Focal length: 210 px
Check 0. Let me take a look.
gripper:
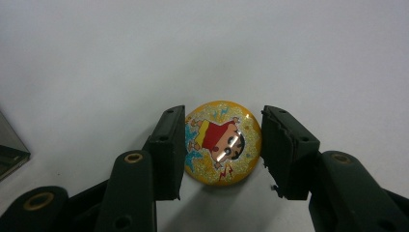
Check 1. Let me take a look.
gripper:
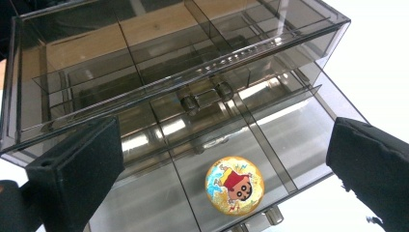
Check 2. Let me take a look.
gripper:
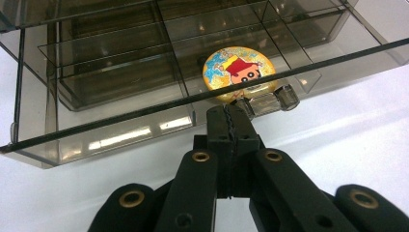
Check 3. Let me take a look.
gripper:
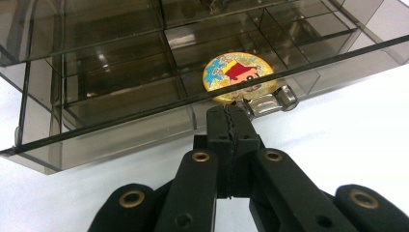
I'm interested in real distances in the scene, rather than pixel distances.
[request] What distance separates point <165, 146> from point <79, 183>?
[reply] 2.4 inches
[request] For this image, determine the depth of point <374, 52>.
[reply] 4.2 inches
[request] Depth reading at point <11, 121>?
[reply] 6.3 inches
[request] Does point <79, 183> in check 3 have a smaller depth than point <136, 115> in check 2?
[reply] No
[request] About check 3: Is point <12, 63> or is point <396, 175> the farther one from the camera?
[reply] Point <396, 175>
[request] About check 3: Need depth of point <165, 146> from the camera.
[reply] 5.9 inches
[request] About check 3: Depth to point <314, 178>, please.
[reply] 5.5 inches
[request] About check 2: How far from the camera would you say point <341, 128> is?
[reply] 5.9 inches
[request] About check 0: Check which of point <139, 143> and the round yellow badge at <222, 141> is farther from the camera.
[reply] Point <139, 143>
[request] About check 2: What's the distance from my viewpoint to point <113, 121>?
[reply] 3.2 inches
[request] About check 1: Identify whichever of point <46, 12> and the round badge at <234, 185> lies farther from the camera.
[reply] Point <46, 12>
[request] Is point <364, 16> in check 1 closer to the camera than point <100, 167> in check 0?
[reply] No
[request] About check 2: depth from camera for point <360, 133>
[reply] 5.9 inches
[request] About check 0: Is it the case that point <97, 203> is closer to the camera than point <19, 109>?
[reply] Yes
